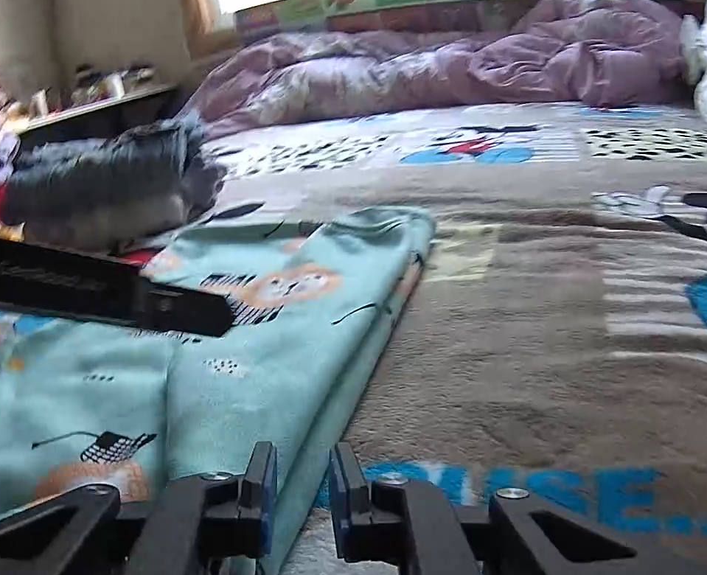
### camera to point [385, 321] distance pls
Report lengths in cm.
Around 30.1 cm

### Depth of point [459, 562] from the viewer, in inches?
Around 2.7 in

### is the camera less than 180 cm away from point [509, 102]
Yep

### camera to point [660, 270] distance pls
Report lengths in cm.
Around 33.5 cm

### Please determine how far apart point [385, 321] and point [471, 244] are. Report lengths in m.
Around 0.157 m

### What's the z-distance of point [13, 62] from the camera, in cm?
Around 189.7 cm

